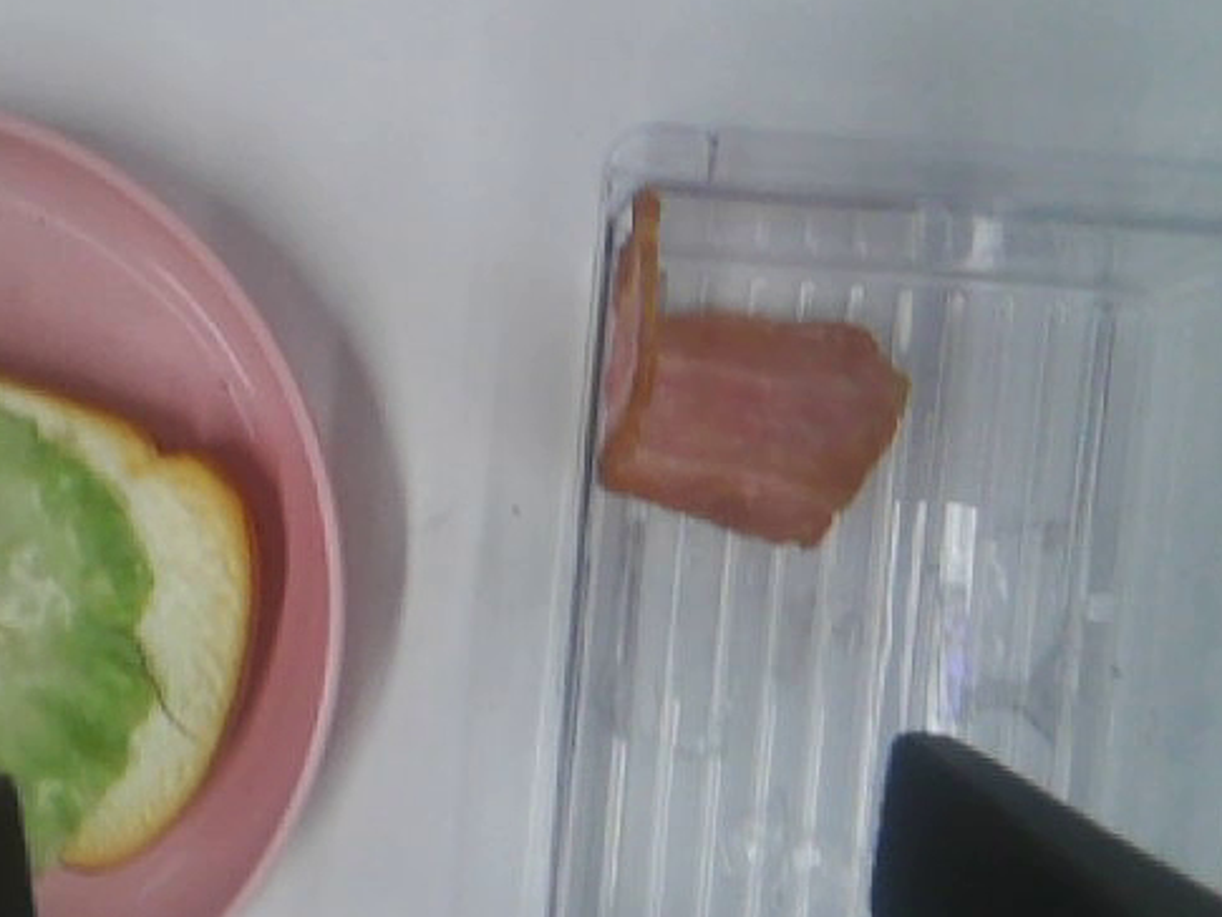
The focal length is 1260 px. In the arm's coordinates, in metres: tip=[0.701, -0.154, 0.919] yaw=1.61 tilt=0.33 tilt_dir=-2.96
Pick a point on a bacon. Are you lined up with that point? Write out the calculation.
Bacon: at (749, 424)
Where the gripper would land: (445, 623)
Gap right in the image ≈ 0.068 m
Gap up in the image ≈ 0.047 m
Image right, in the arm's axes = (cos(yaw), sin(yaw)) = (cos(1.61), sin(1.61)) = (-0.039, 0.999)
Image up, in the arm's axes = (-sin(yaw), cos(yaw)) = (-0.999, -0.039)
Move = gap right × image right + gap up × image up = 0.068 × (-0.039, 0.999) + 0.047 × (-0.999, -0.039) = (-0.050, 0.066) m
Target = tip + move = (0.701, -0.154) + (-0.050, 0.066) = (0.651, -0.088) m
Distance to move = √((-0.050)² + 0.066²) = 0.083 m
Lined up (within 0.02 m)? 0.083 ≥ 0.02, so no
